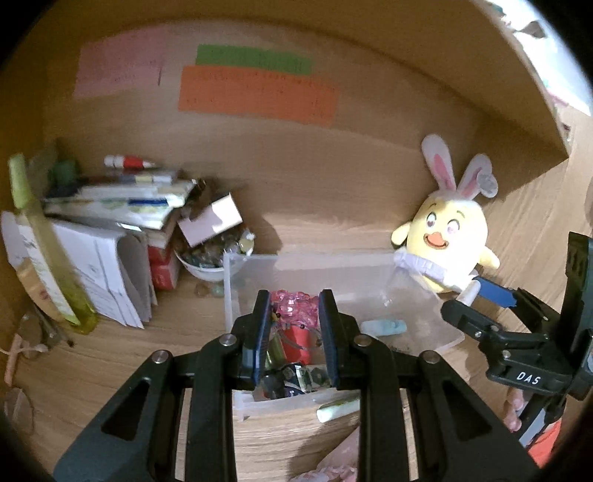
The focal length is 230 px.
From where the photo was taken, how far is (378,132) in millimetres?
304

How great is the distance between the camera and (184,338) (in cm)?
22.2

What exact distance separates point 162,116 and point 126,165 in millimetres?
80

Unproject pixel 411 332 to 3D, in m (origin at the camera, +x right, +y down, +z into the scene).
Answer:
(0.166, 0.132, 0.280)

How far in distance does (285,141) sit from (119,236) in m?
0.233

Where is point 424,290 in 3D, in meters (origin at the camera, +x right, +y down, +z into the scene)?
(0.176, 0.070, 0.274)

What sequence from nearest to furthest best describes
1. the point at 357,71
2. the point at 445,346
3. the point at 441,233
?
1. the point at 445,346
2. the point at 357,71
3. the point at 441,233

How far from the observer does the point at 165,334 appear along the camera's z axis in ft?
0.715

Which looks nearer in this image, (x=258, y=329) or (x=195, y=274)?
(x=258, y=329)

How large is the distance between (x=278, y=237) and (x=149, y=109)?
0.281m

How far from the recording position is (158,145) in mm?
244

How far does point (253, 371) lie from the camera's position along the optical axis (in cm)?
6.5

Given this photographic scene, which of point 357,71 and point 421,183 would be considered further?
point 421,183

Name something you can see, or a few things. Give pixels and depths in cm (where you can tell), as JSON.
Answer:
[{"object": "bowl", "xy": [202, 265], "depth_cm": 25.1}, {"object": "clear plastic bin", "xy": [237, 297]}, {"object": "pink beaded trinket", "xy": [295, 308], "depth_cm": 12.4}, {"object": "yellow-green bottle", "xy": [48, 252]}]

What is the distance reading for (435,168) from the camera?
333mm

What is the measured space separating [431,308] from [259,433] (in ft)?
0.836

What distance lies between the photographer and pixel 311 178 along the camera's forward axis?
12.97 inches

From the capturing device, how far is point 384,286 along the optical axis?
352 mm
